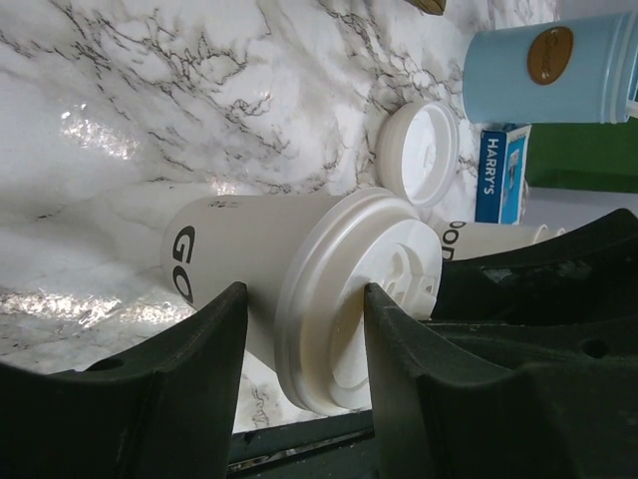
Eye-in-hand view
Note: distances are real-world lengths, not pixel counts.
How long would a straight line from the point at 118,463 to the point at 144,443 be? Around 0.4 centimeters.
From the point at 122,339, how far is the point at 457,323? About 16.2 centimeters.
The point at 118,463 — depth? I'd estimate 5.9 centimeters.
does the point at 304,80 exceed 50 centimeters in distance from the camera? No.
